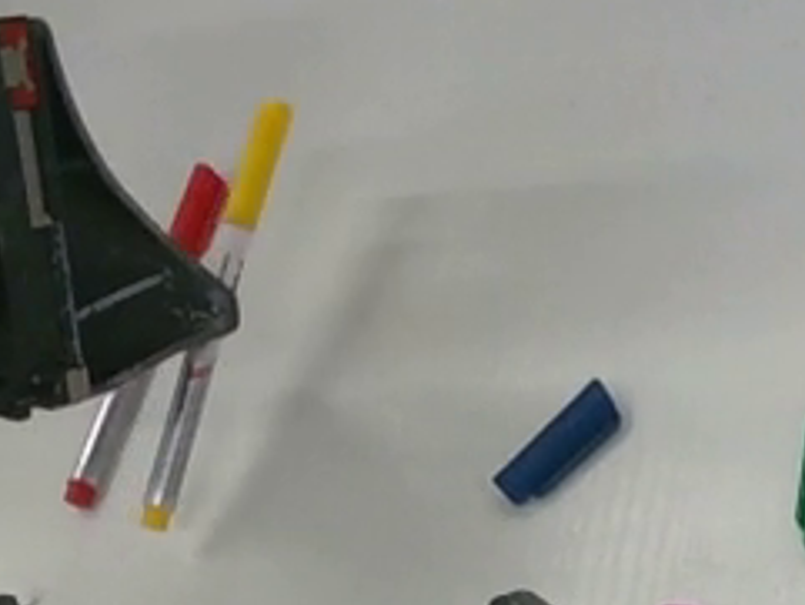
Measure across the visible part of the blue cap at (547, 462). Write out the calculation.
True size ~ 4.0 cm
Endpoints: (510, 500), (611, 398)
Apparent size = sqrt((611 - 510)**2 + (500 - 398)**2) = 144 px
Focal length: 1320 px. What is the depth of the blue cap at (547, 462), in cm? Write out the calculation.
Depth = focal length * true size / apparent size = 1320 * 4.0 / 144 = 36.7 cm
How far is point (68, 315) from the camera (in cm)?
34.1
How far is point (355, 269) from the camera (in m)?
0.450
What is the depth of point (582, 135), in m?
0.426
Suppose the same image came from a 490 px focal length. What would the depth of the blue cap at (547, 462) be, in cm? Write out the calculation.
Depth = focal length * true size / apparent size = 490 * 4.0 / 144 = 13.6 cm
